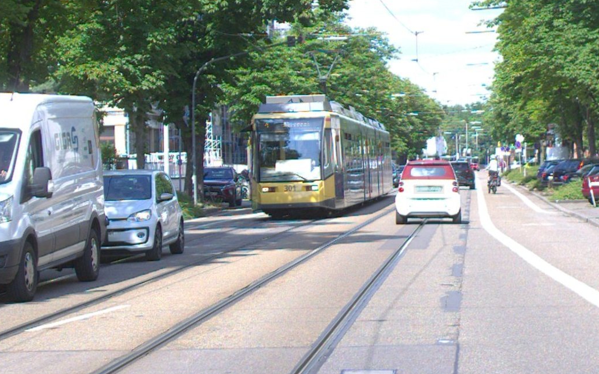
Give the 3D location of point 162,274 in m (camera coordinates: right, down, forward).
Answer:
(-1.87, 1.18, 27.16)

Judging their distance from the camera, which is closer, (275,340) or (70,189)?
(275,340)

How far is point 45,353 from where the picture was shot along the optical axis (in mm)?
16115

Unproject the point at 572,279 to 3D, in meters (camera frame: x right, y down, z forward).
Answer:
(3.31, 1.12, 24.05)

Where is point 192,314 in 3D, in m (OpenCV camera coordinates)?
(-1.07, 1.26, 19.74)

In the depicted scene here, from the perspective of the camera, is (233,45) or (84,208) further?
(233,45)

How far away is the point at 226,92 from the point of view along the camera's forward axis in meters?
76.4

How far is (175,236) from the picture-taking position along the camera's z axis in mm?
31833

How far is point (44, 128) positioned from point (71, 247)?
1545mm

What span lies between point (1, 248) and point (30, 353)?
6233 millimetres

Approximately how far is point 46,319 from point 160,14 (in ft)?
140

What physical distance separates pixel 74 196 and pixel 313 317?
242 inches

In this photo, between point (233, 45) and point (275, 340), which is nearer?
point (275, 340)

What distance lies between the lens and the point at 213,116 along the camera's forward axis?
75678mm

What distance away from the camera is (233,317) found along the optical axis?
19.2 m

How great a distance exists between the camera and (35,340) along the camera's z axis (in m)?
17.4

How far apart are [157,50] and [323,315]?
4405 cm

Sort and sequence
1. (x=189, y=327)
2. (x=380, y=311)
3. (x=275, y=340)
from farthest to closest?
(x=380, y=311) → (x=189, y=327) → (x=275, y=340)

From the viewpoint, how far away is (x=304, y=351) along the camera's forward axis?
15.9 meters

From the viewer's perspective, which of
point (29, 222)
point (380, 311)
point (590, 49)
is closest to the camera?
point (380, 311)

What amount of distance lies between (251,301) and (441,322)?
3691 mm

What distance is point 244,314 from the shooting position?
19576 mm

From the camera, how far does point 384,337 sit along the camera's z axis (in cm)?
1683
